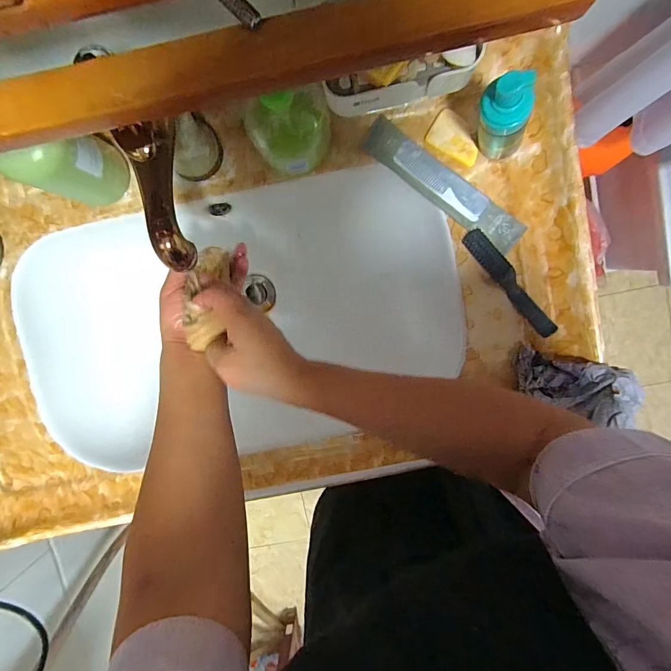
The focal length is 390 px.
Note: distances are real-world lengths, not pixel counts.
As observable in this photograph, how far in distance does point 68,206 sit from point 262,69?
406 millimetres

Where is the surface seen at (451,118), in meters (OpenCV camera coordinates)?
(0.135, -0.253, 0.459)

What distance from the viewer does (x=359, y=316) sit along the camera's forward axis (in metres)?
0.59

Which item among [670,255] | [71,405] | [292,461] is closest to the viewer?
[292,461]

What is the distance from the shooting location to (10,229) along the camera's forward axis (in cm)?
49.6

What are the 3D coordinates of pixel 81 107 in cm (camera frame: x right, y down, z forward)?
(-12.9, -11.6, 20.1)

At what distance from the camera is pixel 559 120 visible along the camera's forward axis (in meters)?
0.42

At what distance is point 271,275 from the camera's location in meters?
0.63

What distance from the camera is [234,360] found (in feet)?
1.12

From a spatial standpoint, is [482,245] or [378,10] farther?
[482,245]

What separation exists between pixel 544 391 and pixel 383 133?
13.87 inches

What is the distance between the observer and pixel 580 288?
1.441 ft

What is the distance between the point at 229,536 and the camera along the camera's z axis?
0.33m

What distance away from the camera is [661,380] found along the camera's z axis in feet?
4.34

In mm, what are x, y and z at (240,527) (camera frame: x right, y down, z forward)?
(-81, 164, 337)

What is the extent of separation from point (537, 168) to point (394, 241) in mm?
184

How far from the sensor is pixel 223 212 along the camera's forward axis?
1.694ft

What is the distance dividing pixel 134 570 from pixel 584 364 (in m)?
0.48

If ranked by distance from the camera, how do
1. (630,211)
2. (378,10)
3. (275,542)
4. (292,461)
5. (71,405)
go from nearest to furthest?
(378,10), (292,461), (71,405), (630,211), (275,542)

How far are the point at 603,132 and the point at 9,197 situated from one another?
2.571ft

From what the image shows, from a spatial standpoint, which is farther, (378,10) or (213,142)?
(213,142)

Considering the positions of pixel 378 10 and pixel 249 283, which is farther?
pixel 249 283

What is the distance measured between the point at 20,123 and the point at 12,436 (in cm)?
46.0
